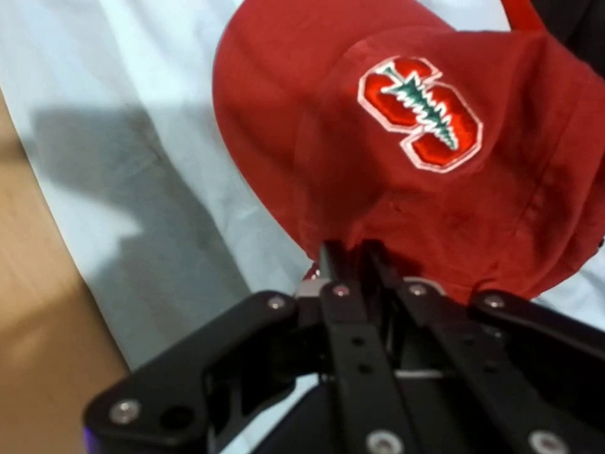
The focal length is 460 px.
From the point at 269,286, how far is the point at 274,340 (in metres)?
0.189

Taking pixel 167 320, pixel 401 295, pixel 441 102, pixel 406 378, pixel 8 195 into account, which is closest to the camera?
pixel 406 378

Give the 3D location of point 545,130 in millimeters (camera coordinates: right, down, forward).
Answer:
(85, -34, 169)

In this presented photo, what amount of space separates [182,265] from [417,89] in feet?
0.638

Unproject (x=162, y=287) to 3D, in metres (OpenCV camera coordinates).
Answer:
(-0.093, 0.040, 0.301)

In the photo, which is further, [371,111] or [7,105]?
[7,105]

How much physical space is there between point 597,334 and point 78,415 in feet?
0.887

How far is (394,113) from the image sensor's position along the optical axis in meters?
0.163

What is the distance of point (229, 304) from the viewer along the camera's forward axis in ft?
1.005

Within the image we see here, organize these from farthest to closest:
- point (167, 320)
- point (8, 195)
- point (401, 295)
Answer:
point (167, 320), point (8, 195), point (401, 295)

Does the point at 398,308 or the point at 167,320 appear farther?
the point at 167,320

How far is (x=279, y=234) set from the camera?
29.8 cm

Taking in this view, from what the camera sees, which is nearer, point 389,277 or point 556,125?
point 389,277

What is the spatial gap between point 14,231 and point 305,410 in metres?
0.249

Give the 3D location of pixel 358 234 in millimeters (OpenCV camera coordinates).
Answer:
(20, 3, 165)

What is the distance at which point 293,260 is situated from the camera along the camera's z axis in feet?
0.987

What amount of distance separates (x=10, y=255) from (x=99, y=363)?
0.088 meters

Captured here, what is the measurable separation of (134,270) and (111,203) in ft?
0.151

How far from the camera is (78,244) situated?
294 mm

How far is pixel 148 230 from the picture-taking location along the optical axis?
0.294 metres

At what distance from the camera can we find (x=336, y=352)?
9.5cm

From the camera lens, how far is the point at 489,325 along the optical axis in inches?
4.70

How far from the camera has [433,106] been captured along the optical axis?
6.40 inches
